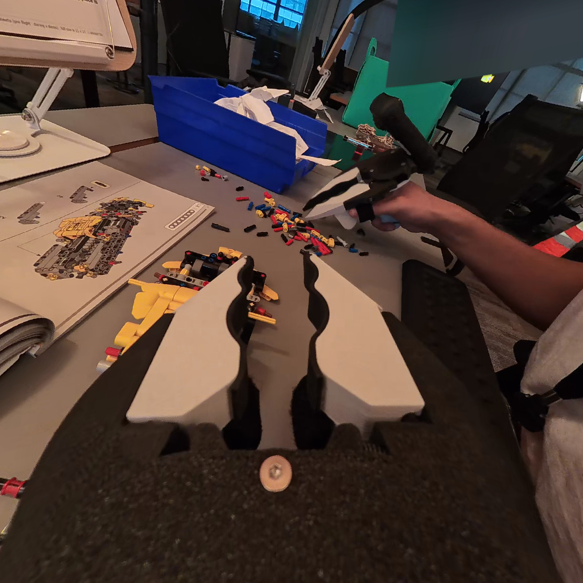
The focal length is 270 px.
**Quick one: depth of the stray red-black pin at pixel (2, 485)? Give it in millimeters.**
132 millimeters

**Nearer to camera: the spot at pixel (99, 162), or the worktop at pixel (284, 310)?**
the worktop at pixel (284, 310)

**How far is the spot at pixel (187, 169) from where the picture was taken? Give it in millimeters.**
461 millimeters

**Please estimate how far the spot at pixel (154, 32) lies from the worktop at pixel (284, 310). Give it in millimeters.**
726 millimeters

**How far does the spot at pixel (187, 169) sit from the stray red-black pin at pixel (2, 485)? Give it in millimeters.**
452 millimeters

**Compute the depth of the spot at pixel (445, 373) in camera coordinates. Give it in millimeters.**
75 millimeters

